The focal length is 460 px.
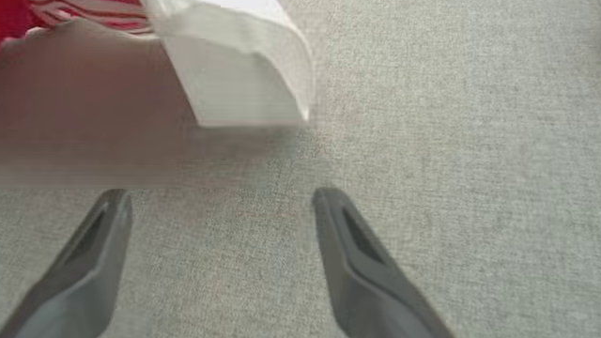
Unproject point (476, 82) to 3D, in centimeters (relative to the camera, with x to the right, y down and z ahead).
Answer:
(7.8, -3.9, 22.7)

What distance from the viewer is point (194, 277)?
0.17 metres

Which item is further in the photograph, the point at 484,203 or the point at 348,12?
the point at 348,12

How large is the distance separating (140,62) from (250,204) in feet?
0.42

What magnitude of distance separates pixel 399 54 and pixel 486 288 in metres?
0.13

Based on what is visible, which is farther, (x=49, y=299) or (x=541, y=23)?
(x=541, y=23)

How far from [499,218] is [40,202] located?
0.636 ft

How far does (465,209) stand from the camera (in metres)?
0.18

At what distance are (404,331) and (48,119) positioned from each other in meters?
0.23

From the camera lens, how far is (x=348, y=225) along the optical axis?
9.5 centimetres

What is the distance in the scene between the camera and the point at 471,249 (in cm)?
17.3

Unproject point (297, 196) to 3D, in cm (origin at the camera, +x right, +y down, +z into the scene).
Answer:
(-0.1, 1.1, 19.3)

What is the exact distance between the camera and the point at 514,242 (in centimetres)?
17.4

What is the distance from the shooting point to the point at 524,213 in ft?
0.59

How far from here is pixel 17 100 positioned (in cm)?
25.6

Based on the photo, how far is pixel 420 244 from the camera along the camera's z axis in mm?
175

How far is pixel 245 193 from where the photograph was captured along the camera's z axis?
195 mm

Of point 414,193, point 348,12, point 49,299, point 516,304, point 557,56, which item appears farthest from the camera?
point 348,12

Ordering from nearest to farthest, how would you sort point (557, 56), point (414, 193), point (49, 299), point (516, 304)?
point (49, 299)
point (516, 304)
point (414, 193)
point (557, 56)

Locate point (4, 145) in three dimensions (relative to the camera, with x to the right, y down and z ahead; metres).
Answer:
(-0.163, -0.013, 0.233)

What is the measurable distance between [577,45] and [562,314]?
0.14 meters

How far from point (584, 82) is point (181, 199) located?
17.9 centimetres
